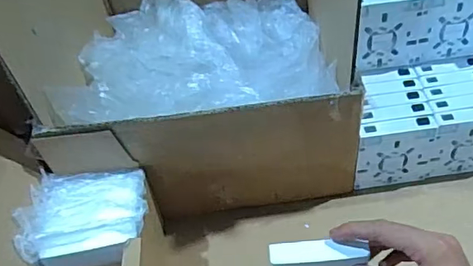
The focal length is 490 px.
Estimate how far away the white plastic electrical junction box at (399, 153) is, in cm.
55.1
